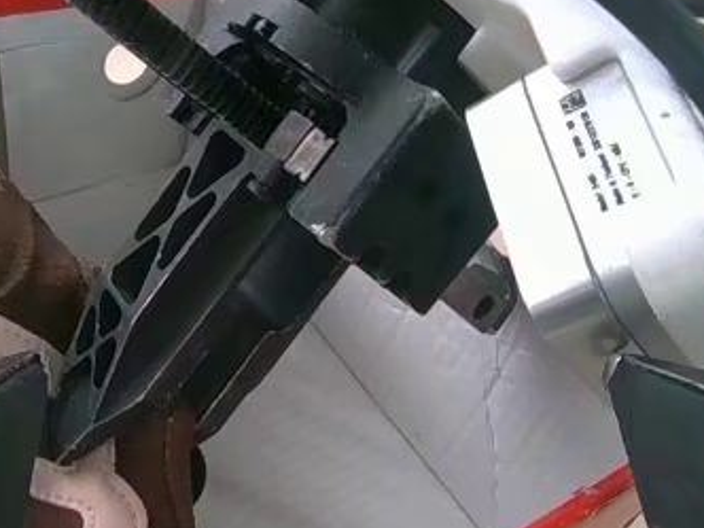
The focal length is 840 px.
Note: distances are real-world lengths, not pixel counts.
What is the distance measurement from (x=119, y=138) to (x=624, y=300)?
18.1cm

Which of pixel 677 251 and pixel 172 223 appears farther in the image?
pixel 172 223

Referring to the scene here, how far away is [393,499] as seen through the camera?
0.670 ft

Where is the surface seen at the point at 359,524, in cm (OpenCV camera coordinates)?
(0.2, 6.3, 19.7)

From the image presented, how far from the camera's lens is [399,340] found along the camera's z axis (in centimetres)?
20.8

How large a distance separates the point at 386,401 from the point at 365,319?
0.073 ft

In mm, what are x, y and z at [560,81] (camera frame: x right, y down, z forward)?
(26, -23, 113)

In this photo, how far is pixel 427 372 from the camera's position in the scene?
20.3 cm

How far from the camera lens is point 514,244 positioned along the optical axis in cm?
11.1

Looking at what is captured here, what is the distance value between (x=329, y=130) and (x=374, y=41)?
1.5 cm

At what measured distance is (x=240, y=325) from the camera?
0.141m

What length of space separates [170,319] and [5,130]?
11.4 cm

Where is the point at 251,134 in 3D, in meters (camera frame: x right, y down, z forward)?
(-0.016, -0.021, 0.136)

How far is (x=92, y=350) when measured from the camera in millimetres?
146

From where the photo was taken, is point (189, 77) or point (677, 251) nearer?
point (677, 251)

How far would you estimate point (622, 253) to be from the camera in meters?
0.104

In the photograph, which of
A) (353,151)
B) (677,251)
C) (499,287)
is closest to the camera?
(677,251)

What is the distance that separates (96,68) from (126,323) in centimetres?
11.3

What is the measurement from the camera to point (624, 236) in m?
0.104

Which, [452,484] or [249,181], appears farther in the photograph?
[452,484]

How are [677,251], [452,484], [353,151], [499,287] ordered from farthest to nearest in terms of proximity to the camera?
[452,484], [499,287], [353,151], [677,251]

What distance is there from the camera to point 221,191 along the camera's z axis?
0.132 metres
